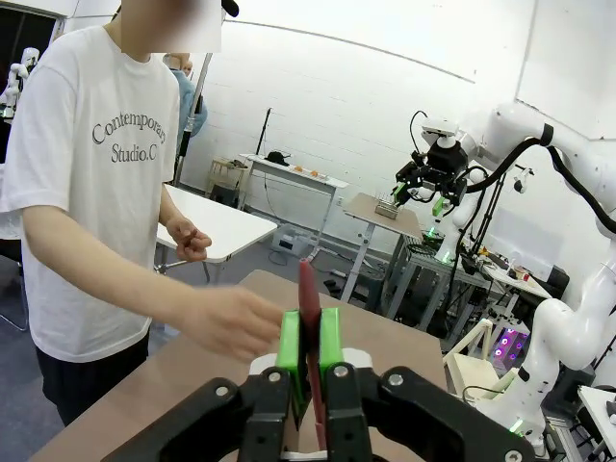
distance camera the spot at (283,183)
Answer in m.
Approx. 4.32 m.
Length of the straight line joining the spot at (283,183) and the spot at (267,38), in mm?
Approx. 1957 mm.
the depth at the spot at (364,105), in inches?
Approx. 156 in.
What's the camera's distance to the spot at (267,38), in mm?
Approx. 4048 mm.
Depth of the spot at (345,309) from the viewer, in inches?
Approx. 39 in.
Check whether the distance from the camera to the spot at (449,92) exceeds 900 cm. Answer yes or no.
No.
